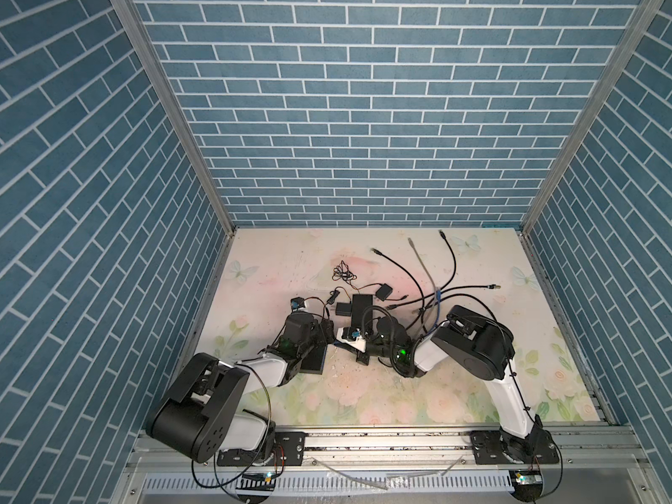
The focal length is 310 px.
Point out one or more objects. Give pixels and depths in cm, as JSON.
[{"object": "black short ethernet cable", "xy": [375, 251], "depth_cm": 115.9}, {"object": "black power adapter", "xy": [385, 290], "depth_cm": 103.6}, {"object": "aluminium front rail", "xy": [301, 450], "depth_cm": 74.6}]
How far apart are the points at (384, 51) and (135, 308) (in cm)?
89.4
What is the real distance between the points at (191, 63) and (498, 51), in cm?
80.7
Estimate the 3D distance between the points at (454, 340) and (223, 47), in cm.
89.3
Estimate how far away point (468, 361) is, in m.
0.557
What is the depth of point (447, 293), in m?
1.043
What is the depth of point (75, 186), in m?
0.604
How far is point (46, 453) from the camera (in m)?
0.547
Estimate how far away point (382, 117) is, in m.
0.930
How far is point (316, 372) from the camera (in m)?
0.862
